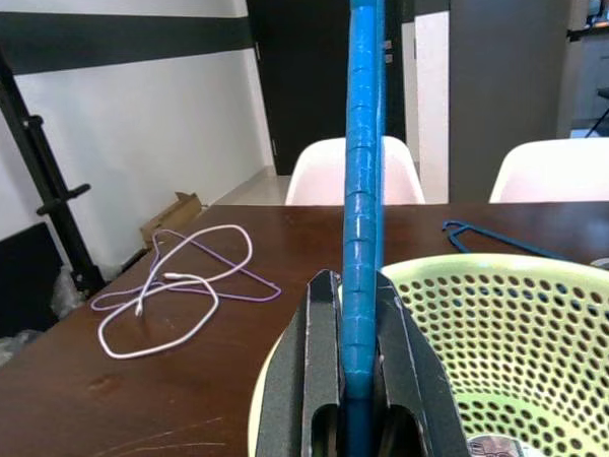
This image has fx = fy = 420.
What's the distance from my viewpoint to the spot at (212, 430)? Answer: Approximately 37.3cm
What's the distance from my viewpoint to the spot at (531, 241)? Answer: Approximately 56.8cm
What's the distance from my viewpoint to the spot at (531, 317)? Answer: Approximately 31.8cm
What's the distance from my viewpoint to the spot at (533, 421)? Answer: Approximately 30.5cm
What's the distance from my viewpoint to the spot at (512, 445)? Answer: Approximately 29.9cm
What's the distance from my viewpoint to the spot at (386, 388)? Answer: Approximately 6.9cm
